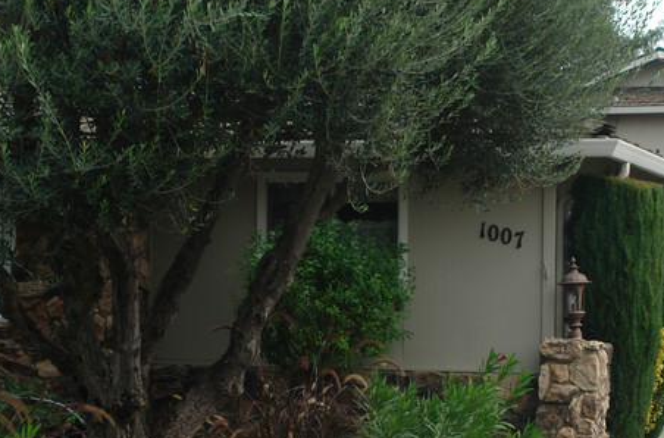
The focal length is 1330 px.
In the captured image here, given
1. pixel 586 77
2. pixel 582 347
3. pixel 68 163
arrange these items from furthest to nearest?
pixel 582 347, pixel 586 77, pixel 68 163

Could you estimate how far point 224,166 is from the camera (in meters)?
9.07

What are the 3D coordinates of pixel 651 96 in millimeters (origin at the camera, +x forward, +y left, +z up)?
(27284, -6577, 2532)

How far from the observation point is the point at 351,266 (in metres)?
11.8

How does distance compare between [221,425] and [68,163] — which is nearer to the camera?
[68,163]

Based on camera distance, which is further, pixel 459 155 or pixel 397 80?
pixel 459 155

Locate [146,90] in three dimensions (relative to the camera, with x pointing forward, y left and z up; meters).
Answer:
(7.82, 1.05, 0.73)

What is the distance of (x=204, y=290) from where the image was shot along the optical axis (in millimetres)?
13052

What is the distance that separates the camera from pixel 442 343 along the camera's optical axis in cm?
1260

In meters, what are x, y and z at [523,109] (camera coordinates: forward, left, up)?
(9.70, -1.40, 0.79)

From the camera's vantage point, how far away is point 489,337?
12.5 meters

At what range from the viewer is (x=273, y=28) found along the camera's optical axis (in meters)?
8.04

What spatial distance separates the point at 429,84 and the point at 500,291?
155 inches

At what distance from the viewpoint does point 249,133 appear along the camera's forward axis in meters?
8.38

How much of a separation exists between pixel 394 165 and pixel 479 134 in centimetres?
154

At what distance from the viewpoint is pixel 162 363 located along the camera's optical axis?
13.1 meters

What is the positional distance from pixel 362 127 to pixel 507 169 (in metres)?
2.36

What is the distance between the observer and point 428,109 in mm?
8594

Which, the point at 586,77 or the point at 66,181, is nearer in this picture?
the point at 66,181

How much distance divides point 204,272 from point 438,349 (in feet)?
7.82

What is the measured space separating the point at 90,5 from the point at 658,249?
23.1 feet

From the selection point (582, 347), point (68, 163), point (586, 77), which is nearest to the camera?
point (68, 163)

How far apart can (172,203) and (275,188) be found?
4502 mm
